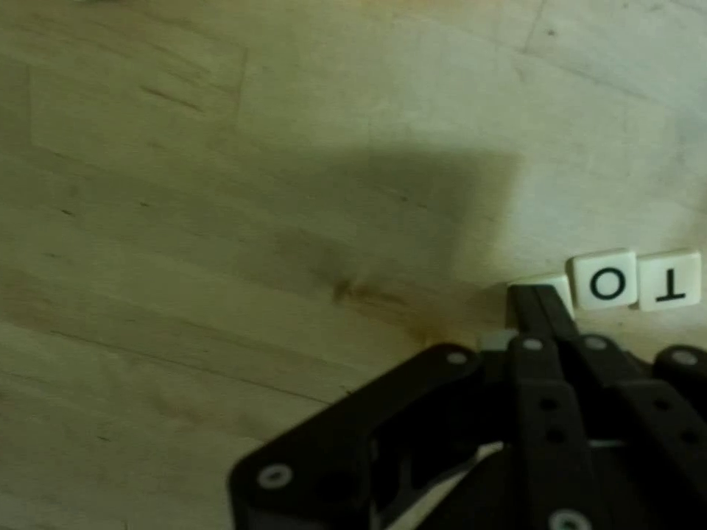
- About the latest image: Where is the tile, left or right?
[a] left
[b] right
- b
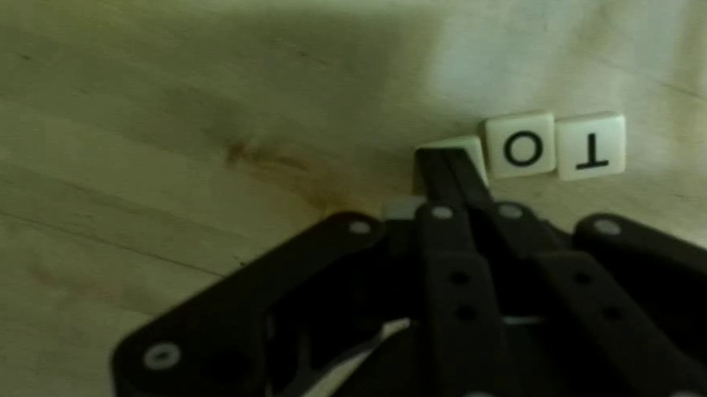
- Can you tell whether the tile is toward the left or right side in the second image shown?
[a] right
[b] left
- a
